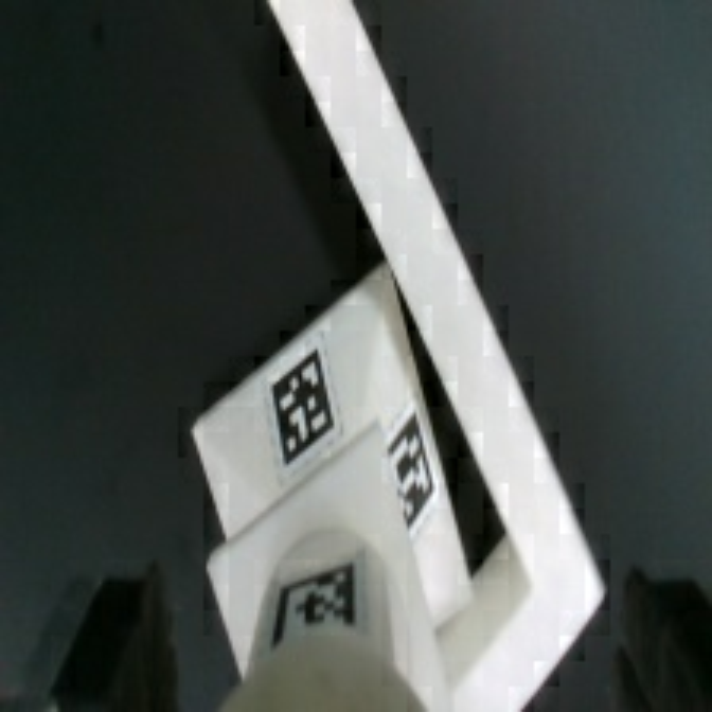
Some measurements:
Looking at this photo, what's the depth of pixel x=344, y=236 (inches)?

About 7.7 in.

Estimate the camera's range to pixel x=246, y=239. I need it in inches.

Pixel x=246, y=239 sits about 7.7 in away.

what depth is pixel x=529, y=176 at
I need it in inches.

Around 7.7 in.

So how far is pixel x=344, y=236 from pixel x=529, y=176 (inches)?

roughly 2.9 in

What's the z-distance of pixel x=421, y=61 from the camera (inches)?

7.5 in or so.

